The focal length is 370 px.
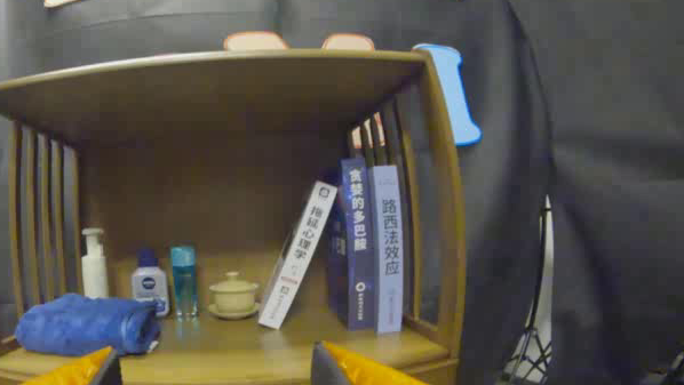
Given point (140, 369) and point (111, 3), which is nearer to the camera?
point (140, 369)

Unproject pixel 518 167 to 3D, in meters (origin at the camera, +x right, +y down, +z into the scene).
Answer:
(0.490, -0.080, 0.935)

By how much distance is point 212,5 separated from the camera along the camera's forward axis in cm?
75.1

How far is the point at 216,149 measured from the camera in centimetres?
68.2

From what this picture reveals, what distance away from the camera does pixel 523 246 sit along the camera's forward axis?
36.76 inches

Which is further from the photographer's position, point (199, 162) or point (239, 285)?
point (199, 162)

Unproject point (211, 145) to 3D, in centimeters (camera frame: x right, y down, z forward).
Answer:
(-24.6, -10.5, 68.0)

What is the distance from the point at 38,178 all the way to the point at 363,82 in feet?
1.686

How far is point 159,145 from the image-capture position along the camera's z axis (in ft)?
2.141

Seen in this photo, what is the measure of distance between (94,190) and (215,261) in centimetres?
29.0

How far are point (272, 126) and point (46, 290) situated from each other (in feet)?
1.641

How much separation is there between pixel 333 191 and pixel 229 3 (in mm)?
603

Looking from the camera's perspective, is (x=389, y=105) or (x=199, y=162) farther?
(x=199, y=162)

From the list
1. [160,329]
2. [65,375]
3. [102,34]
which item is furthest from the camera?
[102,34]

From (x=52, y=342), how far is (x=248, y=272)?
39.8 centimetres

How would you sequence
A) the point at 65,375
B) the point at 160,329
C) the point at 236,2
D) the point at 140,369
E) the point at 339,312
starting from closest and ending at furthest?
the point at 65,375, the point at 140,369, the point at 160,329, the point at 339,312, the point at 236,2

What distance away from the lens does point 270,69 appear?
15.94 inches

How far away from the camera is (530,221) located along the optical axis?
947 millimetres

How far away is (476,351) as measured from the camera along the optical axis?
2.863ft

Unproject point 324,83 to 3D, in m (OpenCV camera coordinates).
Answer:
(-0.016, -0.160, 0.471)

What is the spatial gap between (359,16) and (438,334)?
0.831m

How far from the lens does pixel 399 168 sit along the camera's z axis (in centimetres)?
51.7

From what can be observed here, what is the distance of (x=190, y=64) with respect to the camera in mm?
355
